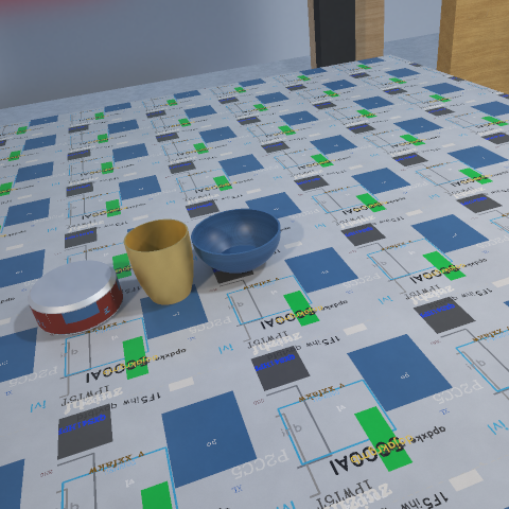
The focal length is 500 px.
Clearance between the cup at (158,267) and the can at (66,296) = 1.9 centimetres
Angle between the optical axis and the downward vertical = 57 deg
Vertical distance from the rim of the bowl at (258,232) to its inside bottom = 3.6 centimetres
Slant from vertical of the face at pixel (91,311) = 0 deg
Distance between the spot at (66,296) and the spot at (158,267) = 9.3 centimetres
